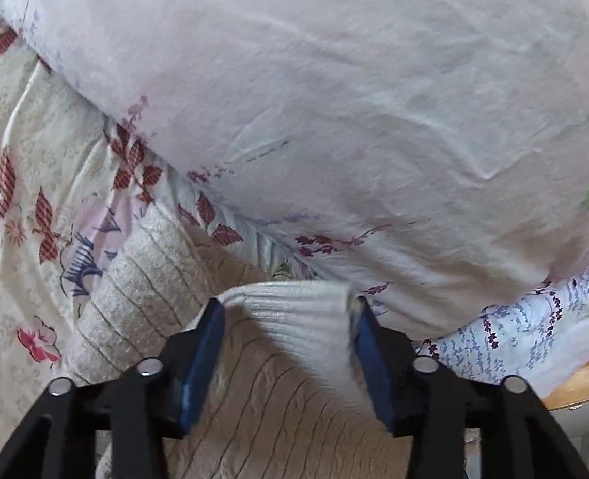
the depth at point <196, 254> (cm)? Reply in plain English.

In this image, the depth of point <196, 254> is roughly 12.5 cm.

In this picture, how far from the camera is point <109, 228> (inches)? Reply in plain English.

The depth of point <109, 228> is 4.8 in.

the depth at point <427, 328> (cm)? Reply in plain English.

Point <427, 328> appears at a camera distance of 23.6 cm.

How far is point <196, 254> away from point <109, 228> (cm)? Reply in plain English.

The vector from point <196, 254> to point <109, 228> has a length of 4.2 cm.

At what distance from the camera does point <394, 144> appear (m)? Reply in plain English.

The camera is separated from point <394, 144> by 0.092 m.

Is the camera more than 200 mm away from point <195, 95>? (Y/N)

N

